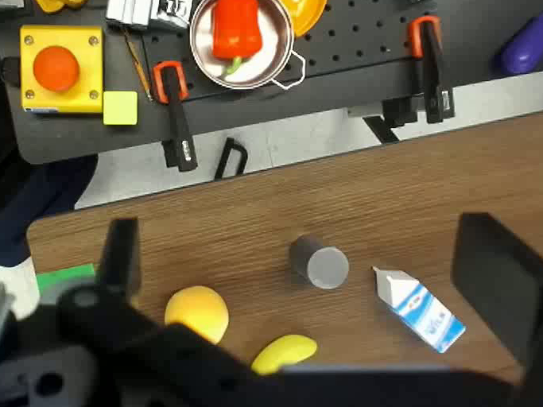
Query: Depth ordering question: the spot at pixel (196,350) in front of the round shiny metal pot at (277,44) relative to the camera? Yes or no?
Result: yes
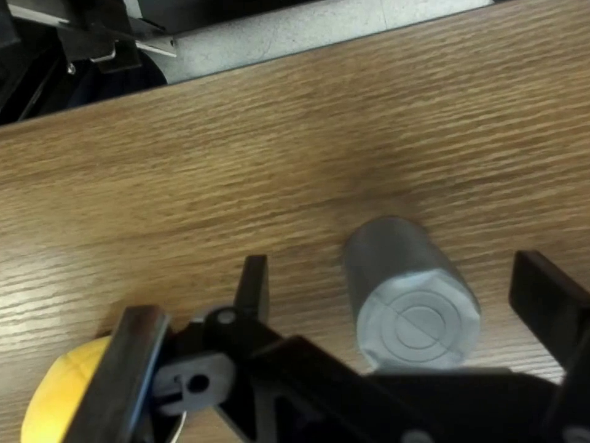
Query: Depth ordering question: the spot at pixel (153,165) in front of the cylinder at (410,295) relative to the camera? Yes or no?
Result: no
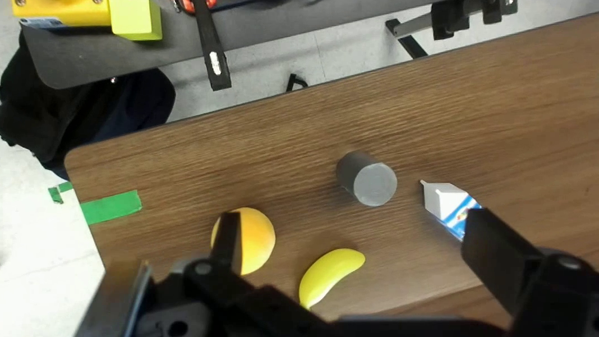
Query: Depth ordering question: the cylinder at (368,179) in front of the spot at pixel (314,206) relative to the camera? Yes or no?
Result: yes
